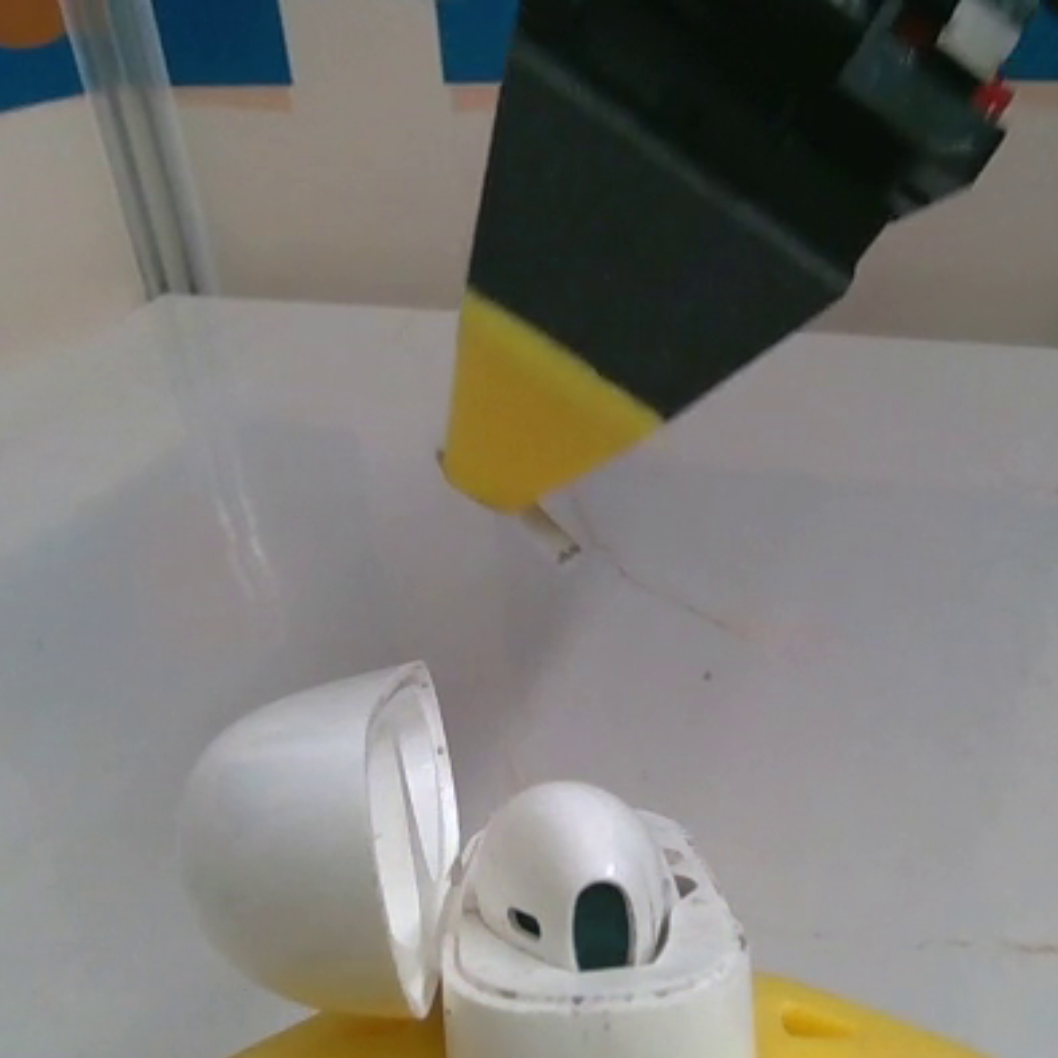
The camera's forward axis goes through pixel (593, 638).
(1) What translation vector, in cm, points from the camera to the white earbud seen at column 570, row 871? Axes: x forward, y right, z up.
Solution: (6.5, -0.1, -1.4)
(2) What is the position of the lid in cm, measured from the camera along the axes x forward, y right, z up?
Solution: (6.1, -1.6, -1.0)
